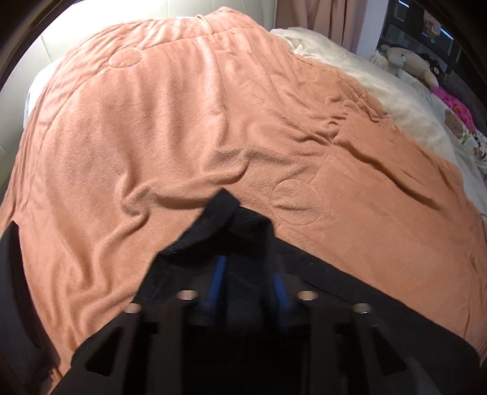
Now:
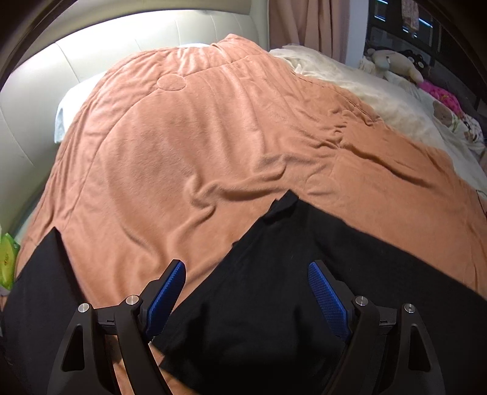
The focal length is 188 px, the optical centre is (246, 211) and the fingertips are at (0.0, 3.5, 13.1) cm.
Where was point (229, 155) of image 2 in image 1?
[174, 146]
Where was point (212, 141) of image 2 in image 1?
[157, 127]
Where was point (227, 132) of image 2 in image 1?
[180, 115]
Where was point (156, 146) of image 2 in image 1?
[89, 137]
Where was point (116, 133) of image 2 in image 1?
[57, 123]
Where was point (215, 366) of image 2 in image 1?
out of view
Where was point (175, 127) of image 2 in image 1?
[113, 112]
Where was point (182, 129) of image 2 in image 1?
[122, 114]
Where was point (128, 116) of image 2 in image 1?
[70, 102]
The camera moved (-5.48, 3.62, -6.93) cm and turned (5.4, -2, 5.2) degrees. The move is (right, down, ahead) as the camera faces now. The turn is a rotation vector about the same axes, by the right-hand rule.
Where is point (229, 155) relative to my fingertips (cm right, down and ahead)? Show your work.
Same point in image 1: (174, 146)
Lens distortion: too large to triangulate
Depth by eye ≈ 27.6 cm
Right of the camera ≈ -2.6 cm
Down from the camera ≈ -8.5 cm
Offset = (right, down, depth) − fingertips = (-2.6, -8.5, 27.6) − (0.0, 3.5, 13.1) = (-2.6, -12.0, 14.5) cm
Between the fingers? no
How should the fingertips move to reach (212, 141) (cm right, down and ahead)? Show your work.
Same point in image 1: (157, 127)
Lens distortion: too large to triangulate
Depth by eye ≈ 27.0 cm
Right of the camera ≈ -5.1 cm
Down from the camera ≈ -10.7 cm
Offset = (right, down, depth) − fingertips = (-5.1, -10.7, 27.0) − (0.0, 3.5, 13.1) = (-5.1, -14.2, 13.9) cm
Between the fingers? no
